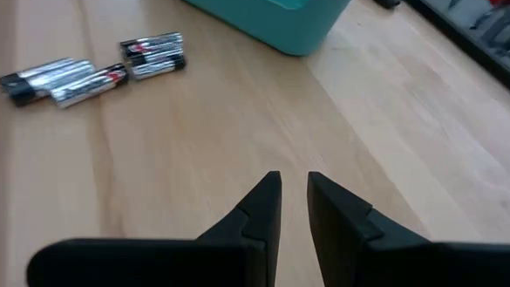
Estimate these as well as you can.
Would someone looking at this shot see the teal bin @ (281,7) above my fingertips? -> Yes.
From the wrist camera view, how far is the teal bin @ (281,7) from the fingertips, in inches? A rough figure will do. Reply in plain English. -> Distance from the claw tips to the teal bin @ (281,7) is estimated at 7 inches.
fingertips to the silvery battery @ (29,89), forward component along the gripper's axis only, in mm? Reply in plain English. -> To be level with the silvery battery @ (29,89), the gripper must still advance 75 millimetres.
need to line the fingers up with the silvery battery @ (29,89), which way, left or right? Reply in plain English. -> In this image, the silvery battery @ (29,89) sits on the gripper's left.
